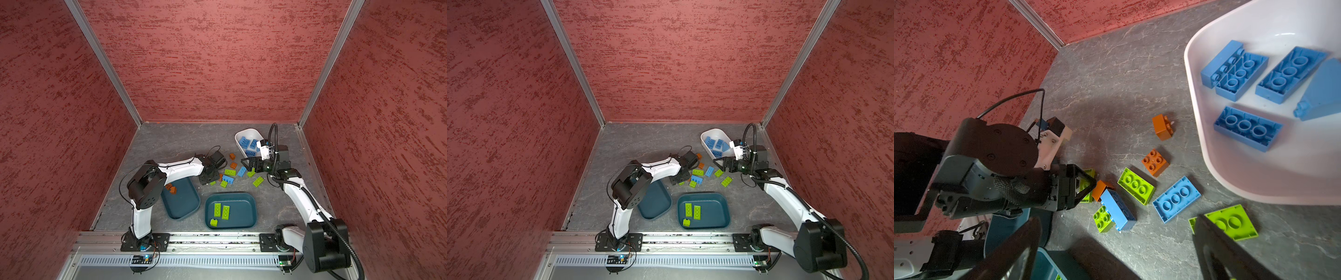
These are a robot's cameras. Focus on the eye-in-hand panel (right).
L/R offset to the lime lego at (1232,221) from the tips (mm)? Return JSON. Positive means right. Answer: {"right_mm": 142}
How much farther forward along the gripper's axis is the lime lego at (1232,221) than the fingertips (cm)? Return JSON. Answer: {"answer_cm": 6.0}
